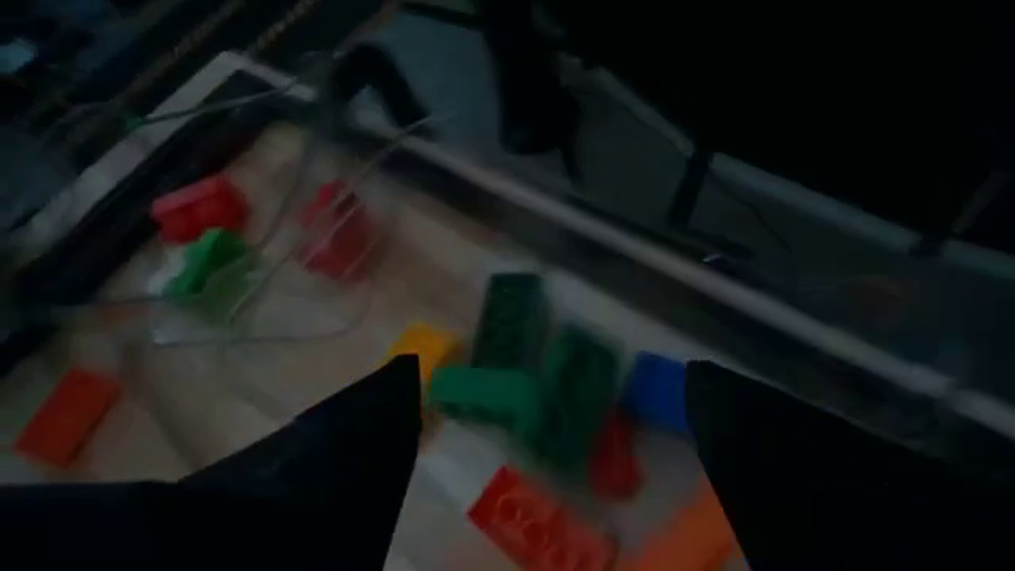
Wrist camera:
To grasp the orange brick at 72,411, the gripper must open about 1.5 inches.
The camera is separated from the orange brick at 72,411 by 14.4 inches.
